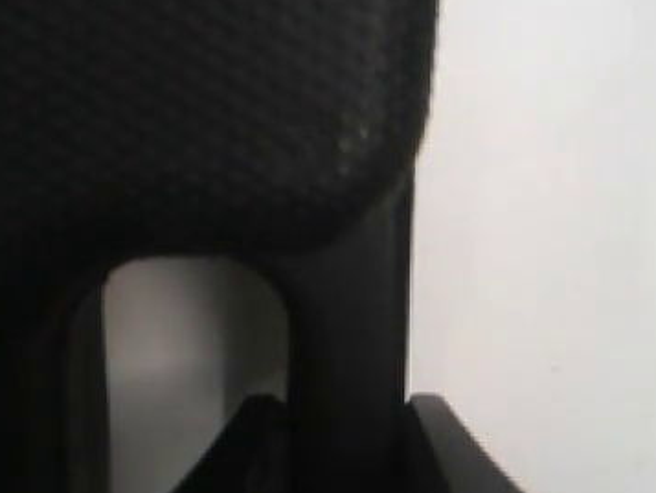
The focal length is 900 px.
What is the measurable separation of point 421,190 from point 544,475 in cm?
5.4

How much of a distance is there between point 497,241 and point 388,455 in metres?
0.050

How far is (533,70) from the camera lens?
0.435 feet

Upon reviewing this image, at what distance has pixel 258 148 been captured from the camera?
78mm

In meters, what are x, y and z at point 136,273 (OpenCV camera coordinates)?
(-0.028, 0.004, 0.132)

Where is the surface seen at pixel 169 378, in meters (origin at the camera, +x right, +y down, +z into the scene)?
(-0.024, 0.020, 0.137)

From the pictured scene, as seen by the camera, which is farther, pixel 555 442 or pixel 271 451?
pixel 555 442

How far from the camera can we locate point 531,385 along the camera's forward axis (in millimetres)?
146

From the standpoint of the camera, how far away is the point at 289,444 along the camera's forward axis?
101mm

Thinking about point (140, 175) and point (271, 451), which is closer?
point (140, 175)

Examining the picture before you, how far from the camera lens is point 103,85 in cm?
7.5

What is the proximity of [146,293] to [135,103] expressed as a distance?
2.41 inches

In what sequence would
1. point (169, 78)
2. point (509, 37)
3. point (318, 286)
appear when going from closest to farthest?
point (169, 78), point (318, 286), point (509, 37)

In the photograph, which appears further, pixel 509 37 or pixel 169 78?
pixel 509 37

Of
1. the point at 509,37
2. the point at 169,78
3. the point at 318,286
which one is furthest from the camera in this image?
the point at 509,37

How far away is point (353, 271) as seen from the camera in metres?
0.098

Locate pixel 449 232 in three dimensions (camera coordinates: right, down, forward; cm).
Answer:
(1.8, -0.2, 13.7)

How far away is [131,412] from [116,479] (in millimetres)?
11

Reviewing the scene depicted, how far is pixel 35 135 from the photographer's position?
0.076m

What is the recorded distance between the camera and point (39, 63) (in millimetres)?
75

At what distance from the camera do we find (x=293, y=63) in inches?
3.01
